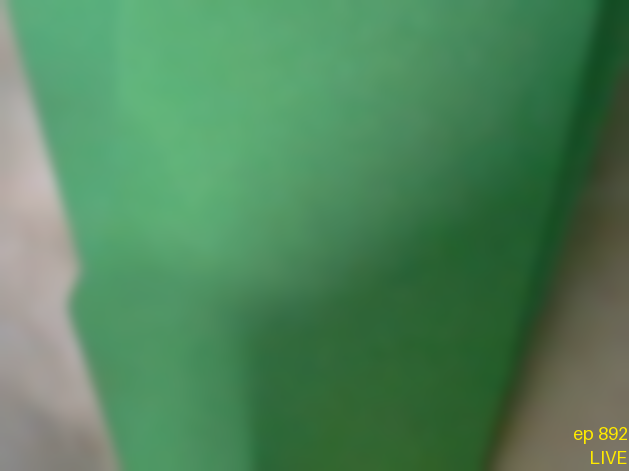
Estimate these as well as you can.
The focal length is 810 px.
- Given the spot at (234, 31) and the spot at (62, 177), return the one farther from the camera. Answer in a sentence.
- Of the two, the spot at (234, 31) and the spot at (62, 177), the farther is the spot at (62, 177).
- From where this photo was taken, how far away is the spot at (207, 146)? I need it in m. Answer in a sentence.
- Along the camera's viewing axis, the spot at (207, 146) is 0.075m out.
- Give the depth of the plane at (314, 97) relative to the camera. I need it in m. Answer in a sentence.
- The z-distance from the camera to the plane at (314, 97) is 0.065m.
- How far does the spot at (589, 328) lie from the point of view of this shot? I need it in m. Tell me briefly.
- Measured from the camera, the spot at (589, 328) is 0.057m away.
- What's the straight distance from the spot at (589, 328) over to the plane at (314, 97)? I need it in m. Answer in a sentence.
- Going straight from the spot at (589, 328) to the plane at (314, 97) covers 0.027m.
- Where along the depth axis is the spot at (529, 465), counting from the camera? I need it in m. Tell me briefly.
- The spot at (529, 465) lies at roughly 0.065m from the camera.
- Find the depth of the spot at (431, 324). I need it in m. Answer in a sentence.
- Seen from the camera, the spot at (431, 324) lies at a depth of 0.065m.
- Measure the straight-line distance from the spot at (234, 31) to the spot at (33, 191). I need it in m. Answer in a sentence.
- The 3D distance between the spot at (234, 31) and the spot at (33, 191) comes to 0.049m.
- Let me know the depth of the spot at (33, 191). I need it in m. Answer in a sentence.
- The estimated depth of the spot at (33, 191) from the camera is 0.105m.
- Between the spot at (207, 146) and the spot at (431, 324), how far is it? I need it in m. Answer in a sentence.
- The distance of the spot at (431, 324) from the spot at (207, 146) is about 0.026m.
